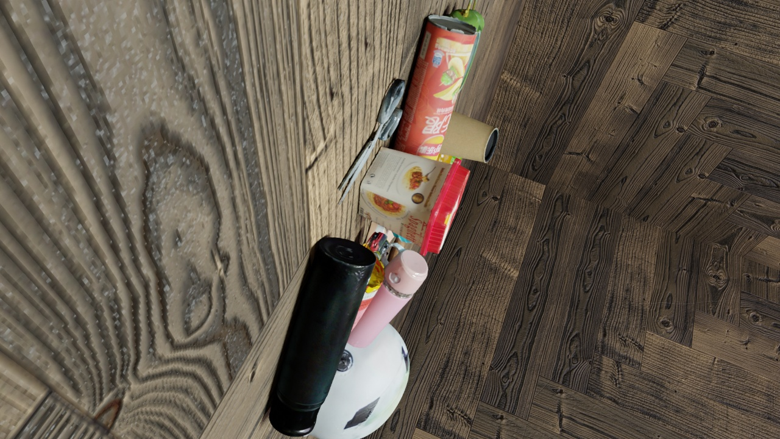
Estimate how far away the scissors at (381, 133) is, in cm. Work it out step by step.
Edges: (403, 79), (339, 204)
Real span across the view ~ 17.0 cm
Apparent span = sqrt((403 - 339)**2 + (204 - 79)**2) = 140 px
Focal length ~ 560 px
Distance from the camera = focal length * real span / apparent span = 560 * 17.0 / 140 = 68.0 cm
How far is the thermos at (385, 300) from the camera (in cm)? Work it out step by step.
Edges: (419, 254), (351, 346)
Real span across the view ~ 18.9 cm
Apparent span = sqrt((419 - 351)**2 + (346 - 254)**2) = 114 px
Distance from the camera = focal length * real span / apparent span = 560 * 18.9 / 114 = 92.8 cm
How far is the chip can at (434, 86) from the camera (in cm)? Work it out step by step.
Edges: (454, 18), (419, 156)
Real span across the view ~ 19.9 cm
Apparent span = sqrt((454 - 419)**2 + (156 - 18)**2) = 142 px
Distance from the camera = focal length * real span / apparent span = 560 * 19.9 / 142 = 78.5 cm
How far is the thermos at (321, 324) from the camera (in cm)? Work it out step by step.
Edges: (349, 239), (278, 432)
Real span across the view ~ 24.6 cm
Apparent span = sqrt((349 - 278)**2 + (432 - 239)**2) = 206 px
Distance from the camera = focal length * real span / apparent span = 560 * 24.6 / 206 = 66.9 cm
